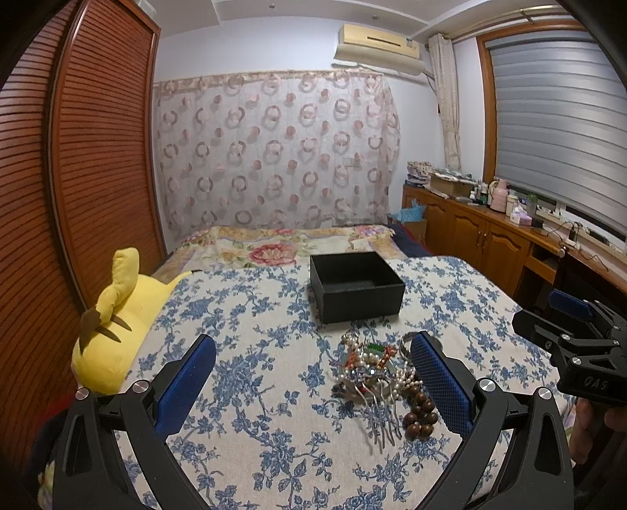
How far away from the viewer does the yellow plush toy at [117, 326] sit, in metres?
The yellow plush toy at [117, 326] sits about 0.428 m away.
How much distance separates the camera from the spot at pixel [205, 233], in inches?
54.4 in.
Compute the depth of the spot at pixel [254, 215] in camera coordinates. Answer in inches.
It's 85.3 in away.
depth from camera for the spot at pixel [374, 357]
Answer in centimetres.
Maybe 27.6 cm.
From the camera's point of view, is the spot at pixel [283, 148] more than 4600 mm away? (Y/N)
N
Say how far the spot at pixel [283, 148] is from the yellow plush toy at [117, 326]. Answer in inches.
roughly 76.8 in
